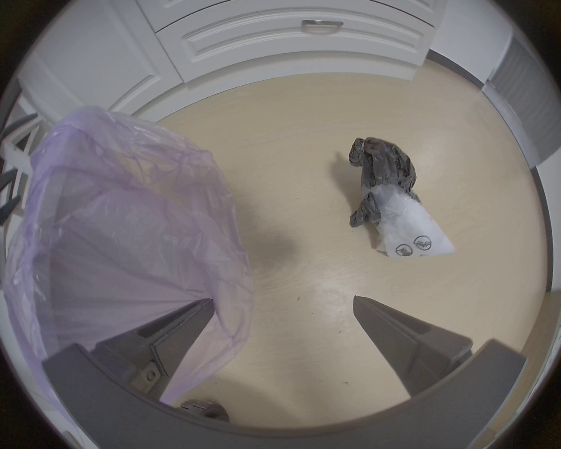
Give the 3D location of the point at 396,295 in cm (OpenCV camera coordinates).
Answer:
(19.3, 11.7, 20.0)

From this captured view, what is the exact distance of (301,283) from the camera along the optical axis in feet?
0.738

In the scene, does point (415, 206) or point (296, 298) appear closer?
point (415, 206)

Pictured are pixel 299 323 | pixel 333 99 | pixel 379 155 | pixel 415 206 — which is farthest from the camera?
pixel 333 99

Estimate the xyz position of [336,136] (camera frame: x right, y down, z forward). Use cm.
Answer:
(11.8, -18.5, 28.0)

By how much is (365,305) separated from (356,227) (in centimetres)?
18.2

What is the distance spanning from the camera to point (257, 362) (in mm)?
199

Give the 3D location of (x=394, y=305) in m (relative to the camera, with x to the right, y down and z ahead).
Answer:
(0.190, 0.134, 0.196)

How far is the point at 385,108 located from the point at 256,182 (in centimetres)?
40.0

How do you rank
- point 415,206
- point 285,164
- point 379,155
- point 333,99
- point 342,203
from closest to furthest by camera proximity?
point 379,155 < point 415,206 < point 342,203 < point 285,164 < point 333,99

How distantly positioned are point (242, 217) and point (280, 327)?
19.4 cm

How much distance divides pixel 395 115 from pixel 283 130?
0.309 m

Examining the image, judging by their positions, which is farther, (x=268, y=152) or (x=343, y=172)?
(x=268, y=152)

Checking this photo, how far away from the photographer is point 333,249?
231mm

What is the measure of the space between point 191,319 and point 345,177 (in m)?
0.287

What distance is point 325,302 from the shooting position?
0.214m

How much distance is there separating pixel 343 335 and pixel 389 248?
0.153 meters

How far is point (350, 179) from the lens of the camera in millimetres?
255

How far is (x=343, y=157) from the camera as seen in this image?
0.267 meters

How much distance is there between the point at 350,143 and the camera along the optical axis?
0.895ft

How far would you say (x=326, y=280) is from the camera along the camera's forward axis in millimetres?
222

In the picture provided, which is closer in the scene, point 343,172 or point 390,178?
point 390,178

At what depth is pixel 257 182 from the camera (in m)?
0.274
